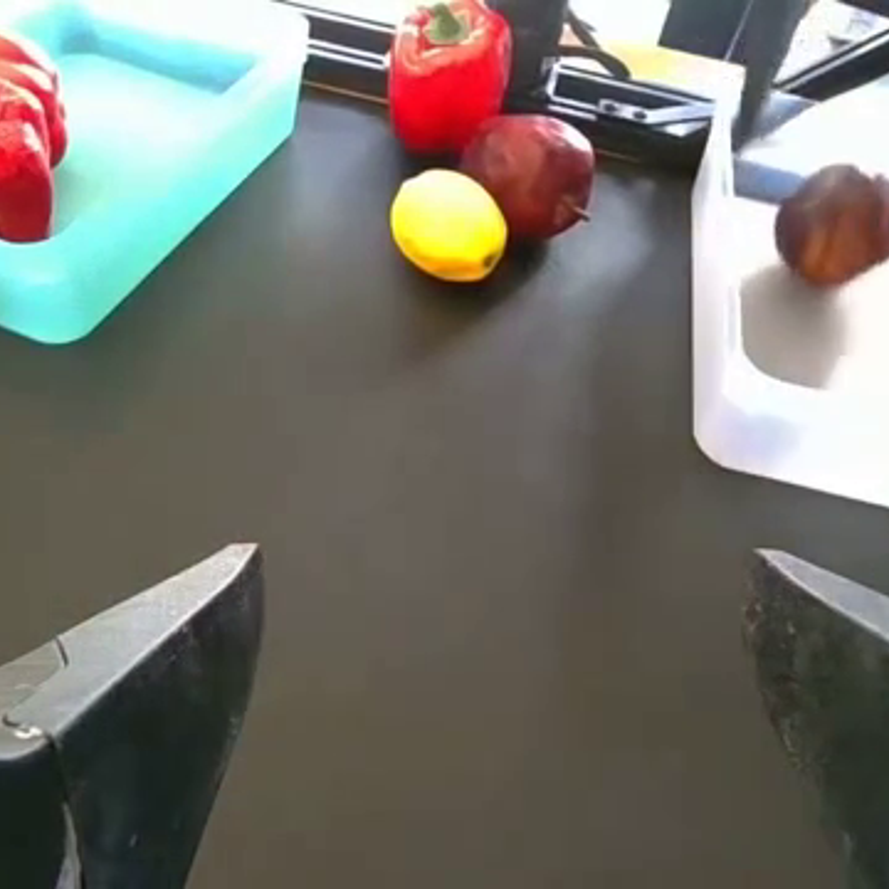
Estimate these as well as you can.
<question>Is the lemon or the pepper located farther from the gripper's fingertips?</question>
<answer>pepper</answer>
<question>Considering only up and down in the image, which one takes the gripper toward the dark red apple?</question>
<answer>up</answer>
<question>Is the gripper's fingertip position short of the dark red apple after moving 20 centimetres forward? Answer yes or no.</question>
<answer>Yes</answer>
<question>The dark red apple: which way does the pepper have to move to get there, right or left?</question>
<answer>right</answer>
